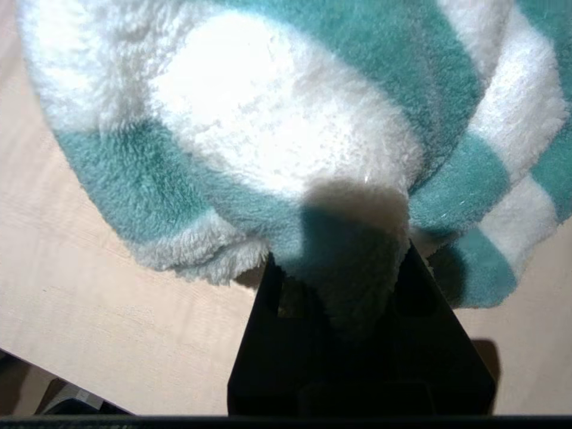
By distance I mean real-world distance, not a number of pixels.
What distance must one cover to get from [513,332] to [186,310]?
0.542 feet

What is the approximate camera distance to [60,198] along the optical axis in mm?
198

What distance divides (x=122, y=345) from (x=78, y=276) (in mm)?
43

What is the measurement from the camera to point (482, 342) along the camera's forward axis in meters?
0.182

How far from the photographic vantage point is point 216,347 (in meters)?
0.198

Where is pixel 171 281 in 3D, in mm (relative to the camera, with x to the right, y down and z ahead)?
(-59, 35, 204)

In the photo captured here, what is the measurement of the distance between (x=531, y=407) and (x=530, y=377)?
0.014 m

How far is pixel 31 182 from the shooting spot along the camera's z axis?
0.197 m

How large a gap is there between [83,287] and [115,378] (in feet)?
0.164

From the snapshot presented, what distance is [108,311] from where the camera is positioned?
20.6 centimetres

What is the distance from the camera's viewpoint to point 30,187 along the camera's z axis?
19.8cm

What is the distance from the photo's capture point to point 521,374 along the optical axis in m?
0.179

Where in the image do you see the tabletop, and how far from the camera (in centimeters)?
(44, 269), 20.4 centimeters

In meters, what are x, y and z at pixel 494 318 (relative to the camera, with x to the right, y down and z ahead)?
(0.103, 0.052, 0.183)

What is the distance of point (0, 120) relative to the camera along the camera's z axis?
194 millimetres

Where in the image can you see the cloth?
(295, 130)
